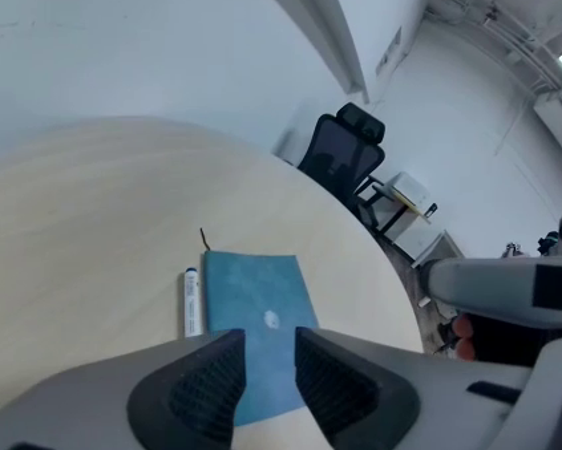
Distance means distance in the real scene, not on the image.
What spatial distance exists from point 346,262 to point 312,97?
55.78 inches

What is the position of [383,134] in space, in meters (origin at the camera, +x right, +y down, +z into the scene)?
(0.711, -0.627, 1.256)

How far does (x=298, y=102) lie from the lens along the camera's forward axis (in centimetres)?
128.4

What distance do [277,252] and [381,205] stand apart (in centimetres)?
279.2

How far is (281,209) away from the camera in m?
0.494

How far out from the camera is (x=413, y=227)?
105.59 inches

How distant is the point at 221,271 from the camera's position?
10.36 inches

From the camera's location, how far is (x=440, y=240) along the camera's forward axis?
2.526m

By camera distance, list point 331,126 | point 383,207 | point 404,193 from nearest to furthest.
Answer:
point 331,126 → point 404,193 → point 383,207

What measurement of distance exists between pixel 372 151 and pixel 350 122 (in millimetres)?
259

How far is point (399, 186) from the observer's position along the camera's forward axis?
240.8 cm

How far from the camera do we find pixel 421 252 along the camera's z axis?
2.716 meters

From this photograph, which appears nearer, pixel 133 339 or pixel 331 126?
pixel 133 339

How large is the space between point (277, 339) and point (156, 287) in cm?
16.0

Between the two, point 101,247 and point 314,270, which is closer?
point 101,247

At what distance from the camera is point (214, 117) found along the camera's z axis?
2.613 feet

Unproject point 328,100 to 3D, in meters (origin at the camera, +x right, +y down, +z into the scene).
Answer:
(0.442, -1.137, 1.650)

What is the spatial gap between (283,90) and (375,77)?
1477 millimetres

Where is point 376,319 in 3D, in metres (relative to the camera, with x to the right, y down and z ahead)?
(0.191, 0.185, 0.356)

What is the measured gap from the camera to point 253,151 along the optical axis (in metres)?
0.731

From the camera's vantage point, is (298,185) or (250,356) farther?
(298,185)

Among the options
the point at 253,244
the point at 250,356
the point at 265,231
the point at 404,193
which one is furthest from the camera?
the point at 404,193

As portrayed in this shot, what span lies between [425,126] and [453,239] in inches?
60.38
